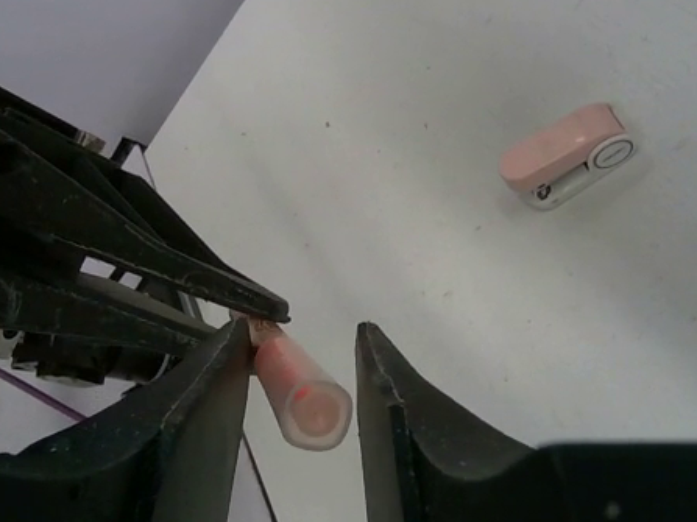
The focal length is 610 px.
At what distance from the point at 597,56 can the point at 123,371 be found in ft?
1.456

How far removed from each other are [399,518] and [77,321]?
0.379ft

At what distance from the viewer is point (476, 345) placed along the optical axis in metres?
0.363

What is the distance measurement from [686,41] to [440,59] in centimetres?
16.5

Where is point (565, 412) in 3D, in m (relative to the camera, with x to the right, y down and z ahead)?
(0.112, 0.078, 0.317)

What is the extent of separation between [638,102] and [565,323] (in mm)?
127

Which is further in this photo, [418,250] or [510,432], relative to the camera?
[418,250]

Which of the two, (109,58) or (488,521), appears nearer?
(488,521)

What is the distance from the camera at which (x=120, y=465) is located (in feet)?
0.206

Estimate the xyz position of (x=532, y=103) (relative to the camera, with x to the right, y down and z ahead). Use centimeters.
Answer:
(11.3, -9.7, 38.1)

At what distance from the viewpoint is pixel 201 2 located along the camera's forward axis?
2.260ft

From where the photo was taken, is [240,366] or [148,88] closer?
[240,366]

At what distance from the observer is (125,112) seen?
0.738 metres

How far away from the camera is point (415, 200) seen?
0.425m

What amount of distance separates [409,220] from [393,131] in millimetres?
76

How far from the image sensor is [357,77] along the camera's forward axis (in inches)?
19.76

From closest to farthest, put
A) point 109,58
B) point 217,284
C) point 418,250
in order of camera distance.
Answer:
point 217,284 → point 418,250 → point 109,58

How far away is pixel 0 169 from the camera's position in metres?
0.143

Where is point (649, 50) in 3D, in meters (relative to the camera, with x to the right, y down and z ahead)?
(0.164, -0.115, 0.337)

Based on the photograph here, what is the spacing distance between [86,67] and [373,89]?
15.12 inches

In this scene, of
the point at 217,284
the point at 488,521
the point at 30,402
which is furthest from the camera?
the point at 30,402

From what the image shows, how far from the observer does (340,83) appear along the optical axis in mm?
514

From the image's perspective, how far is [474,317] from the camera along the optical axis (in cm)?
36.9
